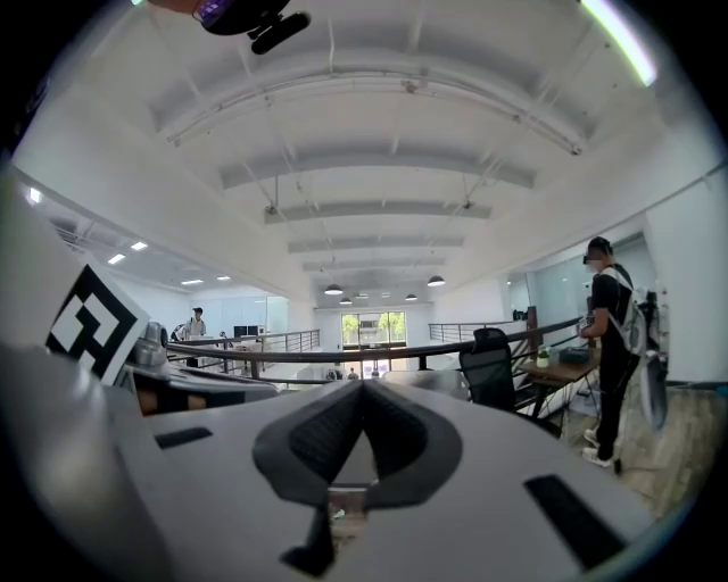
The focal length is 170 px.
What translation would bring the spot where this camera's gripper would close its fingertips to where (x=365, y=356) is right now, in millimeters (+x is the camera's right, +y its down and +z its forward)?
(9, 422, 1146)

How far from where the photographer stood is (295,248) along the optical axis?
493.6 centimetres

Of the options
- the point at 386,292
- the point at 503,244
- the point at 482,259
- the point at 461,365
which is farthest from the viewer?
the point at 386,292

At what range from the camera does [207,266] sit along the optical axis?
2323mm

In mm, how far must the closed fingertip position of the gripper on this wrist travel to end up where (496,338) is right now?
1401

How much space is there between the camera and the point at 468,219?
13.216 ft

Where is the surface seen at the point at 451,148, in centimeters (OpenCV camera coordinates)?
(131.9, -224.2, 202.0)

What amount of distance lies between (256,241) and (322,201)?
179.8 centimetres

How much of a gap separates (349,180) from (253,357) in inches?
123.22

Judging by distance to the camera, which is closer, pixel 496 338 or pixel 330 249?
pixel 496 338

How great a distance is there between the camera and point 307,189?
9.618 ft

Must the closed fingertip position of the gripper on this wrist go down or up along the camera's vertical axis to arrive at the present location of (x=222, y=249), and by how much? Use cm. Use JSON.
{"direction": "up", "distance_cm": 84.8}

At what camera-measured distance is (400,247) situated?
16.688 ft

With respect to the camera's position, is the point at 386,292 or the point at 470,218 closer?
the point at 470,218

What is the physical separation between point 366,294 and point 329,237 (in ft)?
9.287

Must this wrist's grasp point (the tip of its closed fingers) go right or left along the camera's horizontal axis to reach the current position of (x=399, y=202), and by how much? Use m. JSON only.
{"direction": "right", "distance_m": 0.790}

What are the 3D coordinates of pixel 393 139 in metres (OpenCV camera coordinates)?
(0.394, -2.206, 1.954)

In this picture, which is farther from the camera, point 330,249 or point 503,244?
point 330,249

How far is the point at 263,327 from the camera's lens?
14.988 ft

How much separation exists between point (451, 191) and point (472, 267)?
2.639 meters

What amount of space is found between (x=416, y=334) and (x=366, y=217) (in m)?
4.759

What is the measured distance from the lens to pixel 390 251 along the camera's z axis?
5.614 m

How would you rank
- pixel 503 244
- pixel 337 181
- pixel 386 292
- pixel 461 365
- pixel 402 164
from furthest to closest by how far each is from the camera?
pixel 386 292 > pixel 503 244 > pixel 337 181 > pixel 402 164 > pixel 461 365

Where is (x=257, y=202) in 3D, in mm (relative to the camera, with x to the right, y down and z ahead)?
(-2215, -1866, 2959)

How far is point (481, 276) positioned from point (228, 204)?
6.343 m

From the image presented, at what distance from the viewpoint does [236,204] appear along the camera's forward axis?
8.920 feet

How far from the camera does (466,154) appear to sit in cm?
207.4
